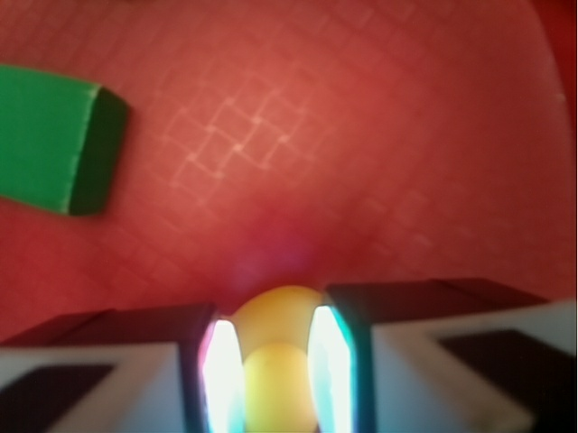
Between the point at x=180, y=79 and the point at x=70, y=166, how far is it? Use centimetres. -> 3.3 cm
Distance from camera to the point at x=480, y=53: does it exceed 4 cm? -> yep
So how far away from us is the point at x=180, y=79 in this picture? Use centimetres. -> 7.2 cm
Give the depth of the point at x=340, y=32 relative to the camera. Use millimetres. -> 72 mm
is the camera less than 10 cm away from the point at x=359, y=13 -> yep
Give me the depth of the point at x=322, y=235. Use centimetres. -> 7.6 cm
